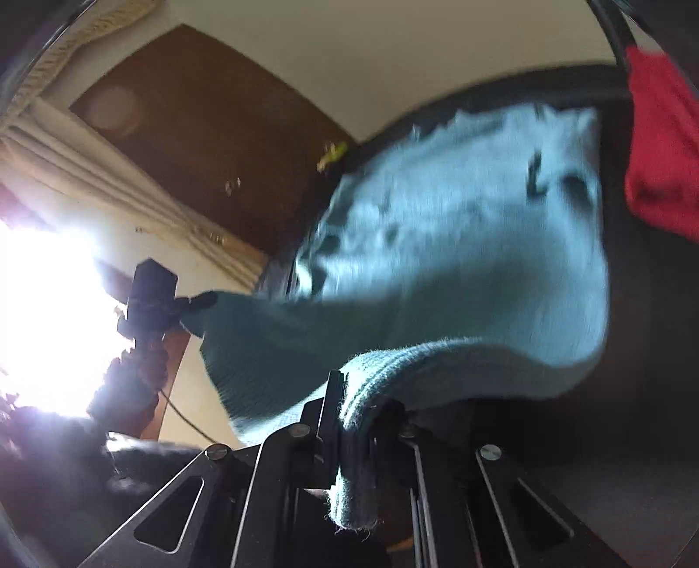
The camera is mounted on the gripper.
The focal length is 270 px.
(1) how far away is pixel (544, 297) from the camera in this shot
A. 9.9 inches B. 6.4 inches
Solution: B. 6.4 inches
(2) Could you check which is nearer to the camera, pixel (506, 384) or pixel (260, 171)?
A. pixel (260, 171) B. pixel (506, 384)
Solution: B. pixel (506, 384)
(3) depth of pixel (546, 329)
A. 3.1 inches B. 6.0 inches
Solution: B. 6.0 inches
